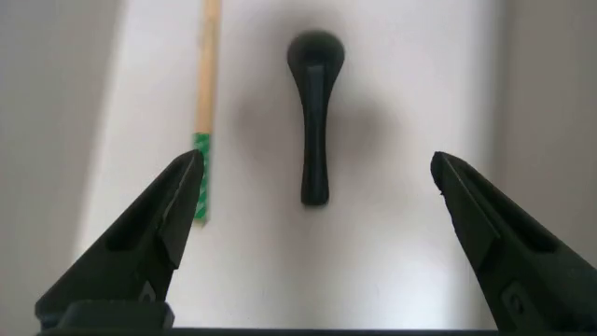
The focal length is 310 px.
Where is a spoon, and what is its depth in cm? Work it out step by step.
Position in the image: (314, 121)
Opposite edges: (315, 31), (315, 205)
Size in pixels = 205 - 31 = 174 px
Real size: about 14.1 cm
Depth = focal length * real size / size in pixels = 310 * 14.1 / 174 = 25.1 cm
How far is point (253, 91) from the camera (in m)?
0.259
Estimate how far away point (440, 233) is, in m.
0.238
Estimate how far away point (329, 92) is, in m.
0.240
